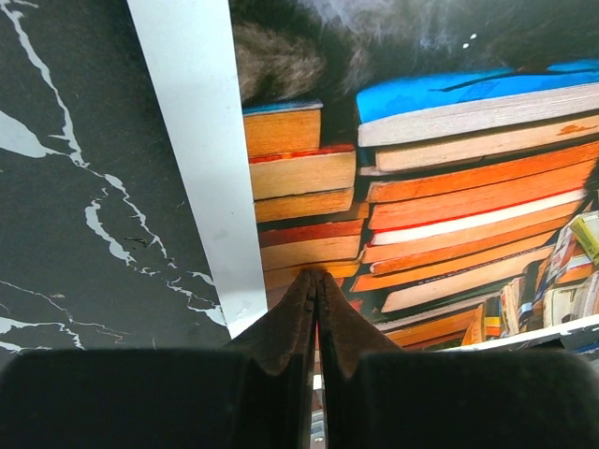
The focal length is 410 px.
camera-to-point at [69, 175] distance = 0.09 meters
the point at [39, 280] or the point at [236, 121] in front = the point at [236, 121]
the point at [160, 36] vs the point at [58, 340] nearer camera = the point at [160, 36]
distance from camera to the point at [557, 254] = 0.18 meters
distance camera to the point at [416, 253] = 0.15 meters
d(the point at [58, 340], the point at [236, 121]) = 0.11 meters
